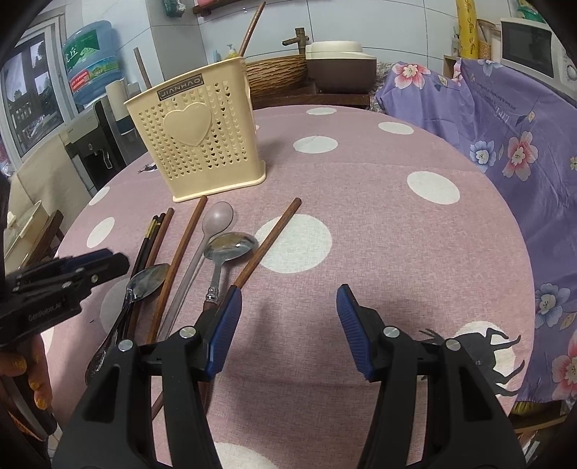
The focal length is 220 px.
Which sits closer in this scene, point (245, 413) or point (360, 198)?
point (245, 413)

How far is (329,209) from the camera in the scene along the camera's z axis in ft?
0.723

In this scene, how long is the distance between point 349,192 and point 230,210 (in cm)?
12.9

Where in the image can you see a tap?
(297,37)

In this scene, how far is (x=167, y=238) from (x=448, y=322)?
283mm

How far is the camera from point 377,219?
20.1 centimetres

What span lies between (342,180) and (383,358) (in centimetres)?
21.8

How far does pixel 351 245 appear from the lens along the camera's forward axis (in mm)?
185

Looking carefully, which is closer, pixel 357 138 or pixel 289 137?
pixel 357 138

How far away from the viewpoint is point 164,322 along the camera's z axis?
0.505ft

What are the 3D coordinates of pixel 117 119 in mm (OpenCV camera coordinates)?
(-679, -449, 595)

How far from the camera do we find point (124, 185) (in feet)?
1.218

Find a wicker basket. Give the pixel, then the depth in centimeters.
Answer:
(275,72), 62.7 centimeters

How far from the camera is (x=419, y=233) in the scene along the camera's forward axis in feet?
0.594

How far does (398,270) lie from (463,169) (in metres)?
0.227

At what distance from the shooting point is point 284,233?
20.6 cm

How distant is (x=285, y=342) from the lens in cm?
13.6

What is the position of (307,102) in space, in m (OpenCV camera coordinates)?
(0.061, -0.432, 0.645)

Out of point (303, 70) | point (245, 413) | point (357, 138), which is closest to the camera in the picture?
point (245, 413)
